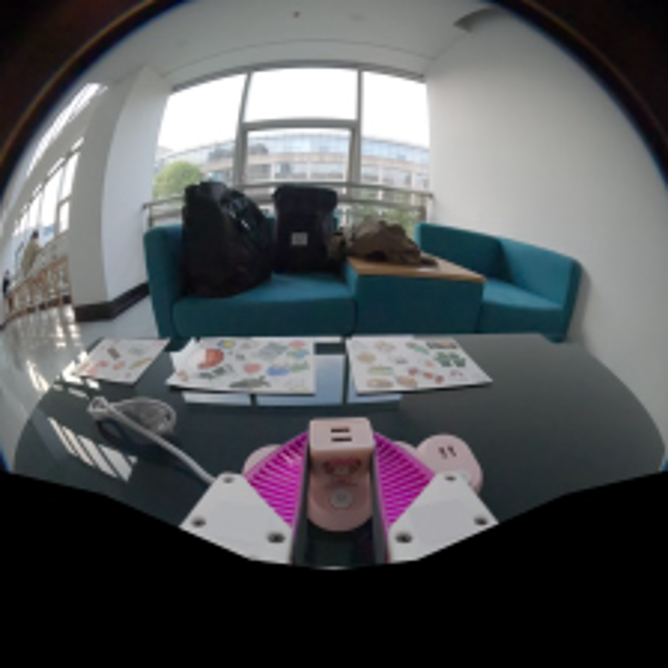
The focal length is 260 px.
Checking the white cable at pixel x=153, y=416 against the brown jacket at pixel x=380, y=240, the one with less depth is the white cable.
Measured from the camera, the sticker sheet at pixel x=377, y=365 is 37.9 centimeters away.
